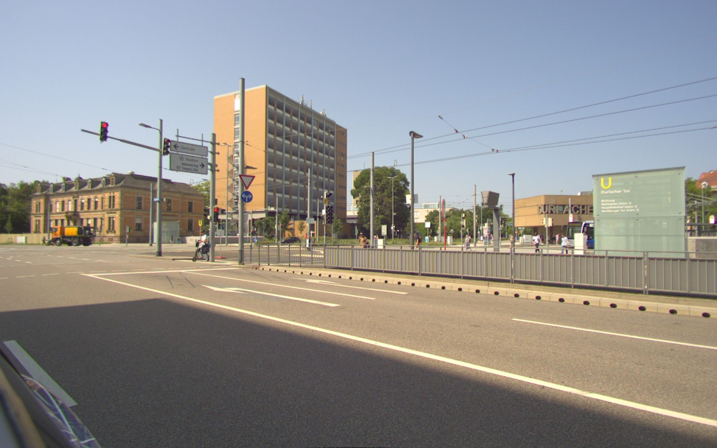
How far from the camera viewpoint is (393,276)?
12.4m

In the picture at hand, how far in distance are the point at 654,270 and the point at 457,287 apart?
14.4ft

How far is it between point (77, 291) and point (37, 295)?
2.46 feet

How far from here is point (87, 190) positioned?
261 feet

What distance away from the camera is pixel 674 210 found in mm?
16371

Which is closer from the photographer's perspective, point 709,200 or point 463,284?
point 463,284

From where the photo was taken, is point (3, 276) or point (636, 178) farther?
point (636, 178)

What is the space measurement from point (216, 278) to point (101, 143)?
31.0 feet

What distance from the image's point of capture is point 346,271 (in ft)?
44.9

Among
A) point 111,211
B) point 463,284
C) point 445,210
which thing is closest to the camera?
point 463,284

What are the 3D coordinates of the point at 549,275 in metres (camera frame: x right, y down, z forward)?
(5.00, 1.30, 9.46)

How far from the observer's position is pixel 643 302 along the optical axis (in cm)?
802

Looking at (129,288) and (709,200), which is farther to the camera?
(709,200)

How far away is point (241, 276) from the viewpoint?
13267mm

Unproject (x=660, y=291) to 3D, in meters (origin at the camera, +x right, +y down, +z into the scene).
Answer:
(6.96, 1.50, 8.43)

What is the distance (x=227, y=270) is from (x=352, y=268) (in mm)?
5592

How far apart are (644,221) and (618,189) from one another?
1.74m

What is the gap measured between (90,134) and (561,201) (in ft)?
198

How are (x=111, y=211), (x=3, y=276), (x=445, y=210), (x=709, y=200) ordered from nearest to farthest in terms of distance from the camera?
(x=3, y=276) < (x=709, y=200) < (x=445, y=210) < (x=111, y=211)

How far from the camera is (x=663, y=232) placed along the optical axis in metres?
16.7

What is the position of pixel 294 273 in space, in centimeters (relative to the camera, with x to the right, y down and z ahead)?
(-236, 196, 1492)

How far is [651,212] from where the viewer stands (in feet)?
55.2

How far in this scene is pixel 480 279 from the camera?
35.5 feet
